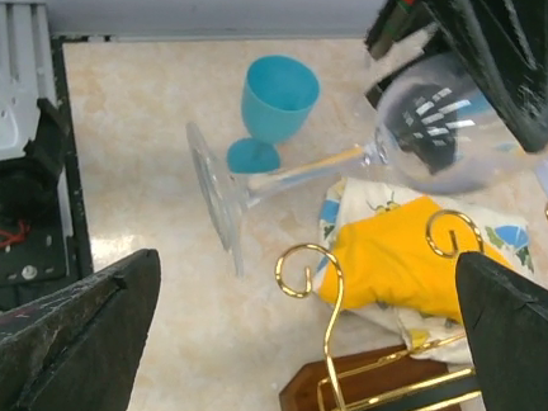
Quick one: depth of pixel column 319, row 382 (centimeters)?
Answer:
About 55.8 centimeters.
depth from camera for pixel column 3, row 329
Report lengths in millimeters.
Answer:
About 92 millimeters from the camera.
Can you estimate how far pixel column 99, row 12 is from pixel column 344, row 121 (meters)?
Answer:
My estimate is 0.402 meters.
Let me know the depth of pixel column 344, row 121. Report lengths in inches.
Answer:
It's 30.0 inches away.
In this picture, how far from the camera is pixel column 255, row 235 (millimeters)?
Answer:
About 640 millimeters.
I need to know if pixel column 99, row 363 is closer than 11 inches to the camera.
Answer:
yes
